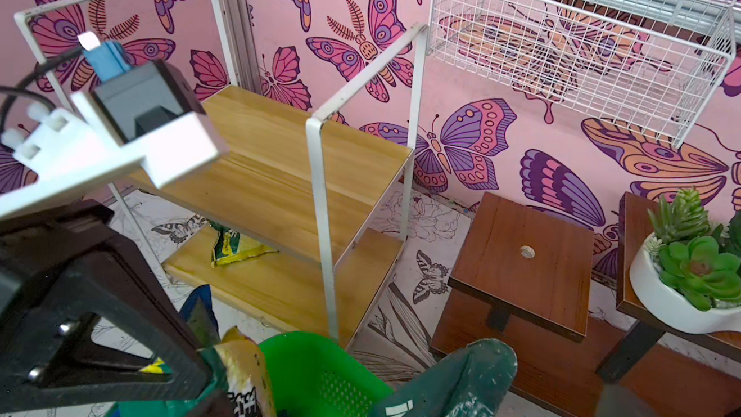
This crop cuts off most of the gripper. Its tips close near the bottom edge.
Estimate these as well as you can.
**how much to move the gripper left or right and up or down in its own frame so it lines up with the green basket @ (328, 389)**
Left 10.6 cm, down 29.1 cm.

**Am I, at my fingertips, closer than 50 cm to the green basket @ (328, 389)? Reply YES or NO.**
YES.

